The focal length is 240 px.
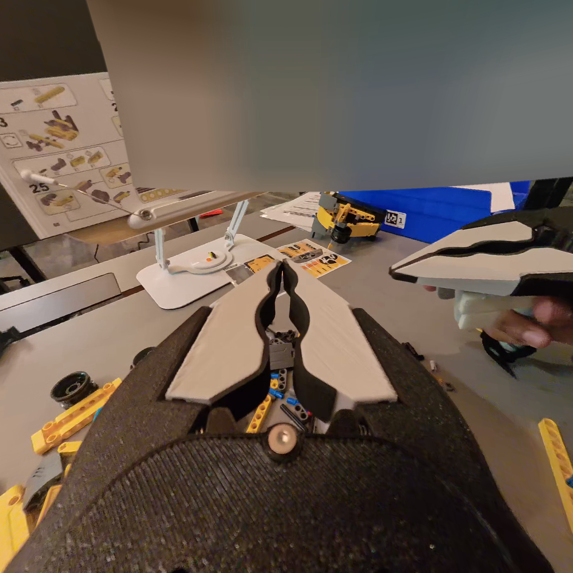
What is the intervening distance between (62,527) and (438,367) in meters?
0.273

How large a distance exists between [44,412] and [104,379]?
5.2cm

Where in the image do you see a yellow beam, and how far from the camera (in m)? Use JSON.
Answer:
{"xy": [77, 415], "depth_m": 0.223}

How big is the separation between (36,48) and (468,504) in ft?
1.285

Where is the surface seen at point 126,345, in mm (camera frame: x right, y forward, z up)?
(-198, 297, -72)

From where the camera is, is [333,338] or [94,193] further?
[94,193]

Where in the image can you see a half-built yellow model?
(347, 221)

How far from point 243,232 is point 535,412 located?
528 mm

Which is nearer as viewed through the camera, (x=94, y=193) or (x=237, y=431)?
(x=237, y=431)

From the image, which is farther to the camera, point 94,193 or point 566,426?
point 94,193

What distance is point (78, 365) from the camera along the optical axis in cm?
27.8

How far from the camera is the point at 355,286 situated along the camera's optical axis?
1.160ft

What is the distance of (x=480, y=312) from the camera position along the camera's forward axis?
166 mm

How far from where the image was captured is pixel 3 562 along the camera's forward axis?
5.73 inches

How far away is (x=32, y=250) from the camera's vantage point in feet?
8.352

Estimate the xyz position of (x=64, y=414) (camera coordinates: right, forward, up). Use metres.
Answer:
(-0.205, 0.221, -0.118)

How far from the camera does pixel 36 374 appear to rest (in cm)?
27.3

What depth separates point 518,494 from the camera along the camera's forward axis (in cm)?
15.7

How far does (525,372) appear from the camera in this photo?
8.85 inches

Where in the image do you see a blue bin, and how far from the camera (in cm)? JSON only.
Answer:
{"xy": [434, 211], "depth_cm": 40.0}
